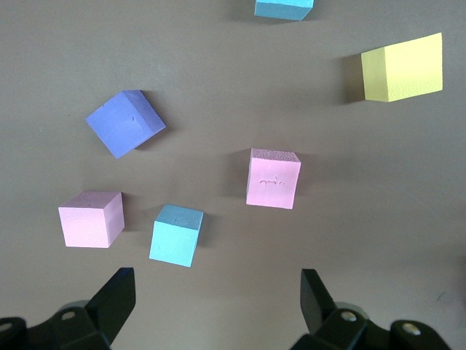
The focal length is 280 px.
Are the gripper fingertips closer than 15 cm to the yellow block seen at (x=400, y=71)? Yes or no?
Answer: no
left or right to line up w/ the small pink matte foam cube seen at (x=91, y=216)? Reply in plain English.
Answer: Relative to the end effector, the small pink matte foam cube seen at (x=91, y=216) falls on the left.
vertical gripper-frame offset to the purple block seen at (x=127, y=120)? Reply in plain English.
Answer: On the wrist cam picture, the purple block seen at (x=127, y=120) is away from where the fingers aim, vertically, by 11.5 cm up.
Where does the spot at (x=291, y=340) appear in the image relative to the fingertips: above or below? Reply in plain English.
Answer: The spot at (x=291, y=340) appears below the fingertips in the image.
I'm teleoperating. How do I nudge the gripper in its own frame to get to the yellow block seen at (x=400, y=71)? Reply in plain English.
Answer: Using the gripper's own axes, the move from the fingertips to the yellow block seen at (x=400, y=71) is 19.4 cm right, 16.7 cm up and 16.2 cm forward.
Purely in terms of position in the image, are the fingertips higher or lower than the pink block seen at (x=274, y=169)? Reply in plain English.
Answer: The fingertips are lower in the image.
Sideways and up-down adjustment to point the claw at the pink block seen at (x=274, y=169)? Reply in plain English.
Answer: Lining up the fingers on the pink block seen at (x=274, y=169) means moving them 5.8 cm right and 5.6 cm up.
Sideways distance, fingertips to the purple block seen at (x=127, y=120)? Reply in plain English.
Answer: With respect to the gripper tips, the lateral displacement of the purple block seen at (x=127, y=120) is 11.9 cm left.
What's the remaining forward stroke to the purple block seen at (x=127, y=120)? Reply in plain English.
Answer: The gripper's remaining advance to be level with the purple block seen at (x=127, y=120) is 18.2 cm.
